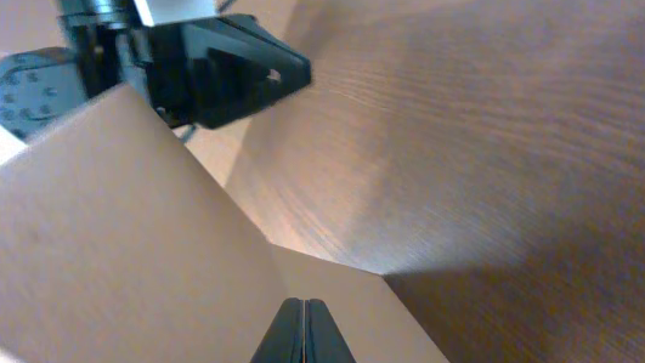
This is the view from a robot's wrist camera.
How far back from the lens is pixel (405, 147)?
33.5 cm or so.
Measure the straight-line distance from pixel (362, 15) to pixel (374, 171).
roughly 24.8 cm
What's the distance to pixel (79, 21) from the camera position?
Somewhere near 26.8 cm.
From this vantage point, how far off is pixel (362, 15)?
Maybe 50.5 cm.
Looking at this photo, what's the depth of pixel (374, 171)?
Roughly 36.7 cm from the viewpoint.
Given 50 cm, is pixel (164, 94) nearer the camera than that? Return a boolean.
True
